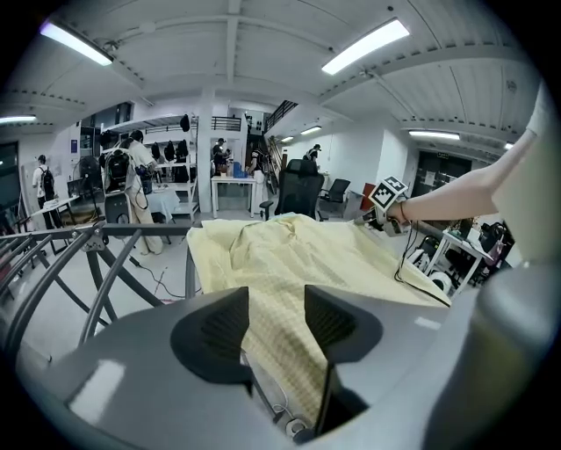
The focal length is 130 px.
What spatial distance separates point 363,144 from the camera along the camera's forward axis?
2806mm

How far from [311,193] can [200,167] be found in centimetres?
223.1

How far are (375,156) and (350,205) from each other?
1337mm

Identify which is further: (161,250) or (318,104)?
(318,104)

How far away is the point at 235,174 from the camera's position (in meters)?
2.33

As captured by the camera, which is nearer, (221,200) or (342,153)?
(221,200)

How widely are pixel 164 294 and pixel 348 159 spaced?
4.60 meters

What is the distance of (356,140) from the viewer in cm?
295.4

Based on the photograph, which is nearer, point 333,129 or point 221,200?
point 221,200

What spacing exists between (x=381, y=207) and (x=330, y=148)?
182.01 inches

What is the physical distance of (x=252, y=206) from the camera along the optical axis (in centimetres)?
255.9

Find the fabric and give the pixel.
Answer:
[298, 256]

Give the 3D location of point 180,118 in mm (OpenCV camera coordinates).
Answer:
(-1598, -1721, 1438)

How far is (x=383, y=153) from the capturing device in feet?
7.95

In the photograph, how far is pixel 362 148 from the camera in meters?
2.86

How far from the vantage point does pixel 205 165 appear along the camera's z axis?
2.30 metres

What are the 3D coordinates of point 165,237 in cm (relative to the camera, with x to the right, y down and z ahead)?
(-167.1, 19.5, 155.3)

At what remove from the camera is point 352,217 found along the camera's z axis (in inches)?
117.99
